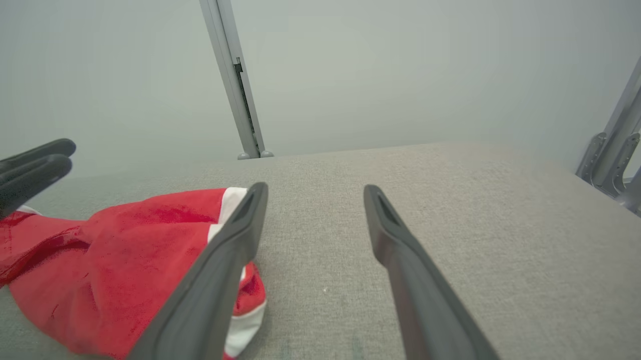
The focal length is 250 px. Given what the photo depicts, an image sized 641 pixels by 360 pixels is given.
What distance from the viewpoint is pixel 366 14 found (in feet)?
1.721

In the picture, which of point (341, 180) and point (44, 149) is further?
point (341, 180)

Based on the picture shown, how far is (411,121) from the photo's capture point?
65.5cm

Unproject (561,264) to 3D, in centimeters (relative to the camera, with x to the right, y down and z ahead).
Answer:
(20.4, 7.3, 19.4)

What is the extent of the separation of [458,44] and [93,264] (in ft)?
2.370

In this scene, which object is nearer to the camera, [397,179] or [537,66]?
[397,179]

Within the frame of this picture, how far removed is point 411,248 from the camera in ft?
0.246

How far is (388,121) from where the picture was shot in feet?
2.154

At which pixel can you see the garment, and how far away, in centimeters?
(114, 264), 18.1 centimeters

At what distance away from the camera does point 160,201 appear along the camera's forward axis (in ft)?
0.747

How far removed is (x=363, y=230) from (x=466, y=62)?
55.5cm

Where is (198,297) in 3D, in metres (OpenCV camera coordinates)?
(-0.029, 0.029, 0.059)

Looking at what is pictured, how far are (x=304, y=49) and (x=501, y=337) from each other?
1.956ft

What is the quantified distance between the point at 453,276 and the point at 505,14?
622 mm

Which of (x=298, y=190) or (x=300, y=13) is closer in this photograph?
(x=298, y=190)

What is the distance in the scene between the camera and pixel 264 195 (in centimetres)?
9.9

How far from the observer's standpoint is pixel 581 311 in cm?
16.1

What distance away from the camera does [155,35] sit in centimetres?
55.1
